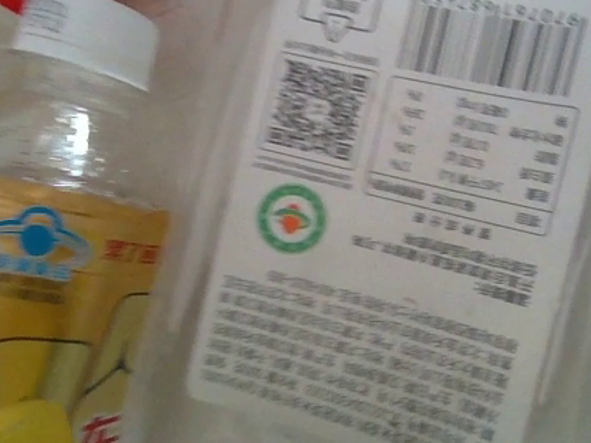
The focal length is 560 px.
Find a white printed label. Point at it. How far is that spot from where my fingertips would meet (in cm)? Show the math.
Where the fingertips would meet: at (347, 426), depth ≈ 9.3 cm
White printed label: at (381, 310), depth ≈ 9.7 cm
Ahead = object depth − fingertip depth = 9.7 − 9.3 = 0.4 cm
Right of the fingertips ≈ 0.6 cm
Down from the fingertips ≈ -1.9 cm
Straight-line distance = √(ahead² + right² + down²) = √(0.4² + 0.6² + (-1.9)²) = 2.0 cm
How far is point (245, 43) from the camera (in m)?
0.103
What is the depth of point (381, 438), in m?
0.096
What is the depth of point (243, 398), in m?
0.102
